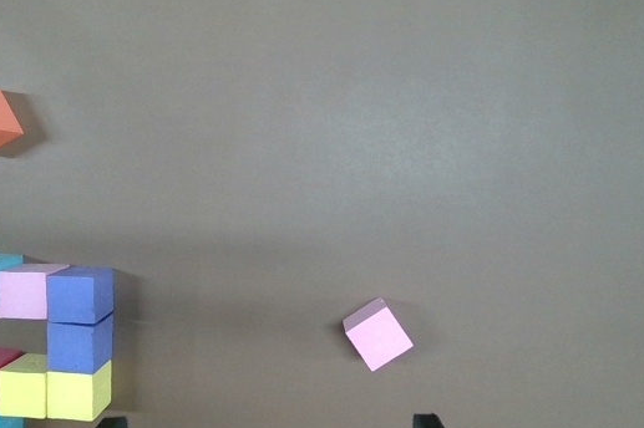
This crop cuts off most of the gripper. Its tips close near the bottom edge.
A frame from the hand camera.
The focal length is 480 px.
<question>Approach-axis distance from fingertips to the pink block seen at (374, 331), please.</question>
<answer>40.6 cm</answer>
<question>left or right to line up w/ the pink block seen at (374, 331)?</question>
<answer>Right</answer>
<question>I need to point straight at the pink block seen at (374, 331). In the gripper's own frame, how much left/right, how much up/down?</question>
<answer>Right: 9.9 cm; down: 9.0 cm</answer>
